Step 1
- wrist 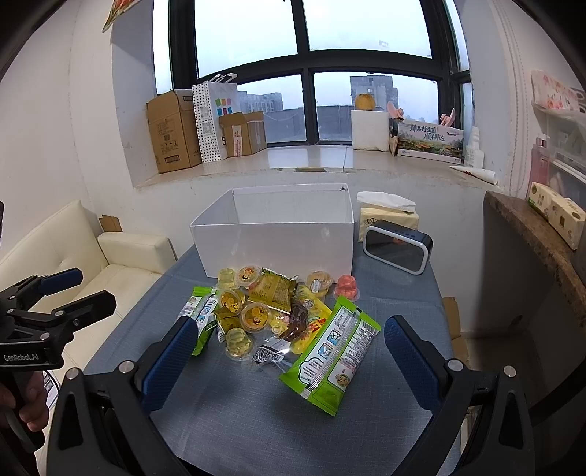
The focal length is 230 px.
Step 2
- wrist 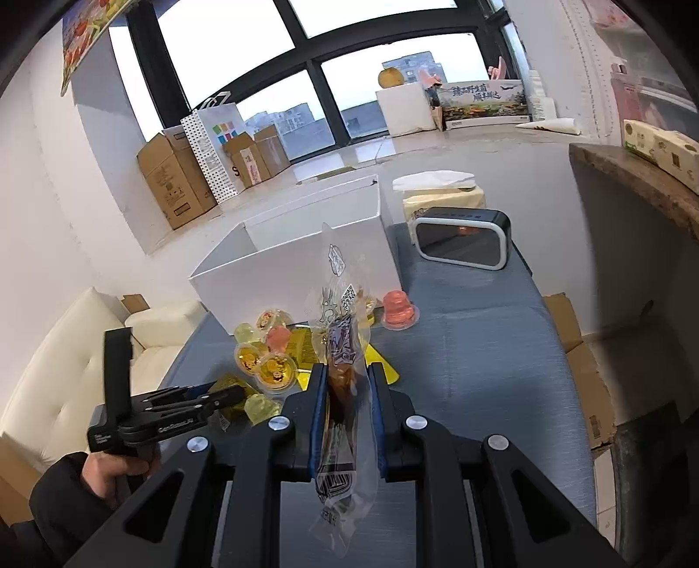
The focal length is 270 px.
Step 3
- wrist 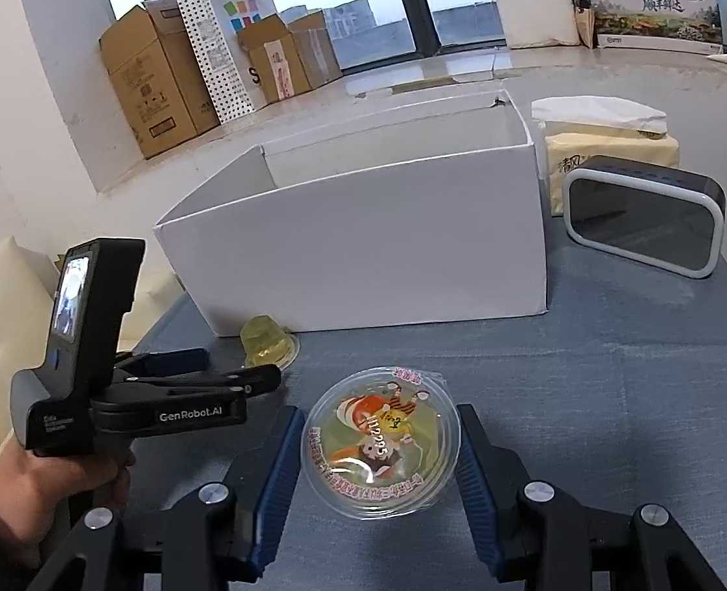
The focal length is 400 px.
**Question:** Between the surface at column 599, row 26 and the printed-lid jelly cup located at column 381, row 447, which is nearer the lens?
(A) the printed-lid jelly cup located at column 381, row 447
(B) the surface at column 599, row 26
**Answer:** (A) the printed-lid jelly cup located at column 381, row 447

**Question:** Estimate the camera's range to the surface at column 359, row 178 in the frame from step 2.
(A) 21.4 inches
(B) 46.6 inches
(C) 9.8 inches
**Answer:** (A) 21.4 inches

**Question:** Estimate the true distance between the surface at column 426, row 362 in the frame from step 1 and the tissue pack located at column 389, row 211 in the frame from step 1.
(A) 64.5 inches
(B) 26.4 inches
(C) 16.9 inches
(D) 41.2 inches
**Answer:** (C) 16.9 inches

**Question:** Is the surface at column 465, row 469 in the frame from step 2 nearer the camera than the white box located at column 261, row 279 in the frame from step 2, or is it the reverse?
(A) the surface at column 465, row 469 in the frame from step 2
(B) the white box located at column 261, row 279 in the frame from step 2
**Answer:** (A) the surface at column 465, row 469 in the frame from step 2

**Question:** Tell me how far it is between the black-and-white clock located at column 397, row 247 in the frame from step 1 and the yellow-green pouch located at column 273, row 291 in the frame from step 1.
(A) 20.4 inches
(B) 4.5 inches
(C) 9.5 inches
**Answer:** (C) 9.5 inches

